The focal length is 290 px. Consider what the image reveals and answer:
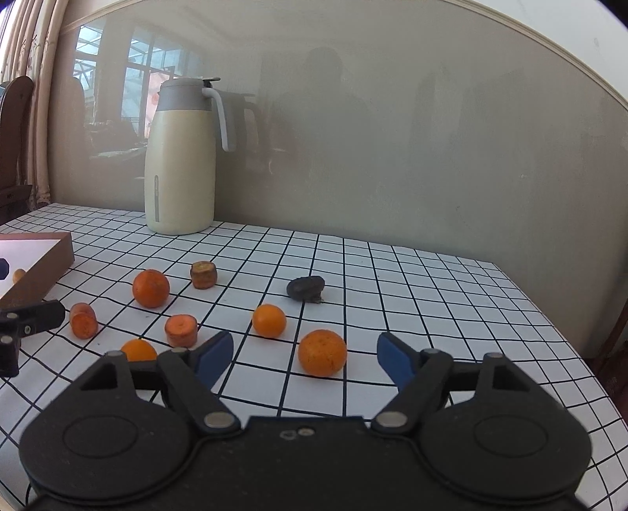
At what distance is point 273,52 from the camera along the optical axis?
44.6 cm

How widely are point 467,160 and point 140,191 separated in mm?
705

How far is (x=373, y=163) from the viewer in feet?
1.686

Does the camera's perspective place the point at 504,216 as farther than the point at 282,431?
Yes

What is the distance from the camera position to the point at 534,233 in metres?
0.513

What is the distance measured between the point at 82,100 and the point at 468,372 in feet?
2.940

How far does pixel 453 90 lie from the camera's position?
0.435 metres

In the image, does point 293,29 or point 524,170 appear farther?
point 524,170

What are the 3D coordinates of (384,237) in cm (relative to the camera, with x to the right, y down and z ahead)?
(15.3, -5.9, 56.4)

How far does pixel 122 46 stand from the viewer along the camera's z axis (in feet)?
1.454

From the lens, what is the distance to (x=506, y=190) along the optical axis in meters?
0.492

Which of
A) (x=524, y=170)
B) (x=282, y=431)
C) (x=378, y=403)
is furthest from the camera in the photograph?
(x=524, y=170)

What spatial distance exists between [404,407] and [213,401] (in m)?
0.046

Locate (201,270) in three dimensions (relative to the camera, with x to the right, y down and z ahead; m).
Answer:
(-0.121, 0.004, 0.326)

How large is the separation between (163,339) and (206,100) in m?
0.382

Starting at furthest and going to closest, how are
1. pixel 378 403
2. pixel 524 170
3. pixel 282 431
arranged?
pixel 524 170 → pixel 378 403 → pixel 282 431

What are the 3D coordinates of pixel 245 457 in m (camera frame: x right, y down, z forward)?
(-0.011, 0.036, 0.046)

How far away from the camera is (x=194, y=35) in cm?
43.6

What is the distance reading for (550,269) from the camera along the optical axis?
1.756 feet

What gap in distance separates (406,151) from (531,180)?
11.76 inches

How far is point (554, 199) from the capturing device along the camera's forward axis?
1.560 feet

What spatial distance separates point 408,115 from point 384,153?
9.1 cm
